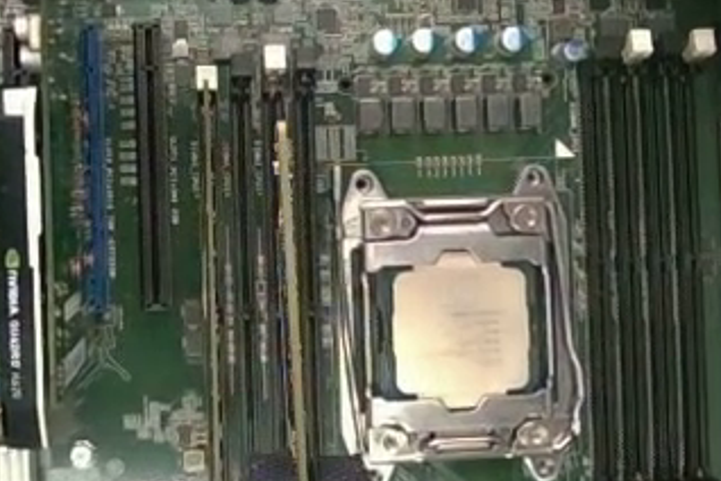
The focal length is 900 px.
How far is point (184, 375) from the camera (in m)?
0.288
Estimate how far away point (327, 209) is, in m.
0.290
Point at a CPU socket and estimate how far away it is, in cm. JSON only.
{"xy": [461, 366], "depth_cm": 28.4}
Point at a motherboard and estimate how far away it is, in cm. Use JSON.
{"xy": [223, 207], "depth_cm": 28.8}
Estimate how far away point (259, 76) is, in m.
0.285
